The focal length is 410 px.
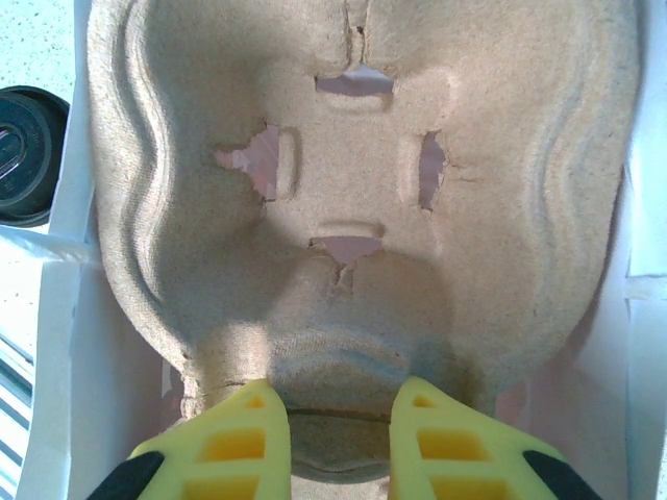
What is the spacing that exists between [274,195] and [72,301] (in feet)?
0.18

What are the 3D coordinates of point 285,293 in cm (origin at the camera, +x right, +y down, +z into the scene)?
(-1.3, 1.0, 10.3)

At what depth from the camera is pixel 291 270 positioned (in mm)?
111

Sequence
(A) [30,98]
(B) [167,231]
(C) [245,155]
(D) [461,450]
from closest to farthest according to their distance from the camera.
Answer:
(D) [461,450] → (B) [167,231] → (C) [245,155] → (A) [30,98]

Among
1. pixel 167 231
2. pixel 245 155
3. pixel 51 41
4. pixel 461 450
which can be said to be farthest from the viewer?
pixel 51 41

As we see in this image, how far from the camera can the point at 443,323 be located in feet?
0.32

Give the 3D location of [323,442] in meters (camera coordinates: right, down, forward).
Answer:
(-0.002, 0.040, 0.086)

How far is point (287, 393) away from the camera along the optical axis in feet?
0.28

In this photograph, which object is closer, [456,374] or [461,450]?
[461,450]

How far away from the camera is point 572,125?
77 millimetres

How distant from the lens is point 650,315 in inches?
2.83

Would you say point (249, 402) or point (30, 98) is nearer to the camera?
point (249, 402)

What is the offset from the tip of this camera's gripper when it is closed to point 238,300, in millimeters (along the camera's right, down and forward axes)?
(-25, -23, 5)

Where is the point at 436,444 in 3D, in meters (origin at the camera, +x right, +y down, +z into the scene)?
(0.017, 0.032, 0.069)

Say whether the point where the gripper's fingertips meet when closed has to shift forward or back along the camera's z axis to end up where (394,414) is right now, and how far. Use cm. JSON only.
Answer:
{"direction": "back", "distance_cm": 1.8}

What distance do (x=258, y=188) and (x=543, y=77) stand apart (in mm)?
72

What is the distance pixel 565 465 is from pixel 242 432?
5.1 cm

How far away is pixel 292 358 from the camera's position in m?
0.09

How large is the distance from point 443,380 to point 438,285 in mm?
25

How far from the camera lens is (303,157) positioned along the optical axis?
0.12 meters

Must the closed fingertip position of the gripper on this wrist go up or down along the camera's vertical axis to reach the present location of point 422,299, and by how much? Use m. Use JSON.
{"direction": "up", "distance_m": 0.023}

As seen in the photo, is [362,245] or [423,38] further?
[362,245]

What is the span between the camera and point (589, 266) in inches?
3.13

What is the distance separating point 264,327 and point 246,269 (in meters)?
0.02

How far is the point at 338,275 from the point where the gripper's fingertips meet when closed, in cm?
3.3

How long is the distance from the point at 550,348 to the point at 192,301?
7.8 cm

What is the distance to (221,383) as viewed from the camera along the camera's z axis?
92mm
